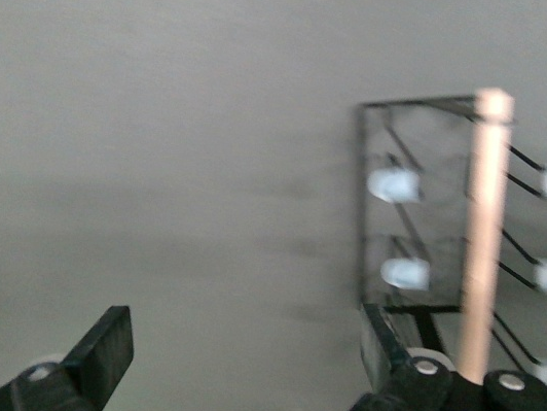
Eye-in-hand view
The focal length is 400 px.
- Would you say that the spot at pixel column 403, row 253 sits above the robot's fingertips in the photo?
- yes
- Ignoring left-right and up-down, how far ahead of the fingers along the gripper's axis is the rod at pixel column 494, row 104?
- 0.076 meters
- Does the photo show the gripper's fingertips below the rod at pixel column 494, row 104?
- yes
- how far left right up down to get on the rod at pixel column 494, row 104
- right 0.140 meters; up 0.100 meters
